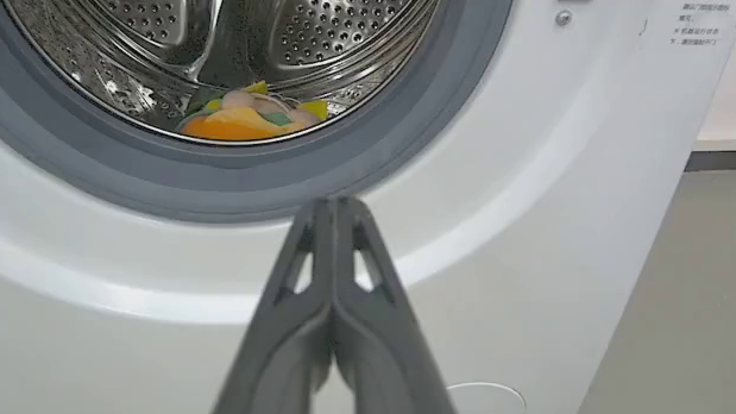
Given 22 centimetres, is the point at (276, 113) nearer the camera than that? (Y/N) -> N
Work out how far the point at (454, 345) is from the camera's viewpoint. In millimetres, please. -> roughly 480 millimetres
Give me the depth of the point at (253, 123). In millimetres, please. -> roughly 511 millimetres
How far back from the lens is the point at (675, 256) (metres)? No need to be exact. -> roughly 0.88 metres
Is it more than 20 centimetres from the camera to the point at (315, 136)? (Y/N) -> Y
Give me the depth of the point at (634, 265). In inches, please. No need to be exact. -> roughly 18 inches
